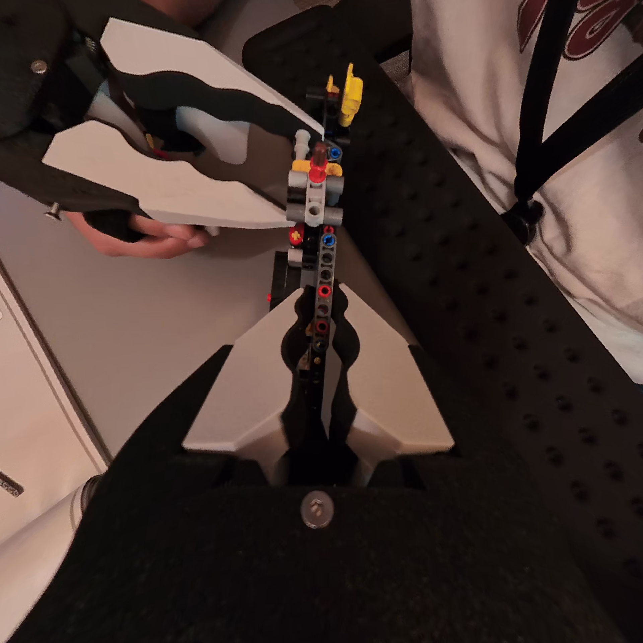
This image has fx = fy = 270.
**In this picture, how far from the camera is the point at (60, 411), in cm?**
20.2 cm

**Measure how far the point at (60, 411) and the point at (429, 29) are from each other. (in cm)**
38.2 cm

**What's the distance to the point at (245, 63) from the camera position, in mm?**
253 mm

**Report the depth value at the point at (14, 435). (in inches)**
7.9 in

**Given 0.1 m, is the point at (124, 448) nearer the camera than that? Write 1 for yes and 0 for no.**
1

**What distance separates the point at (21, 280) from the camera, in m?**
0.230 m

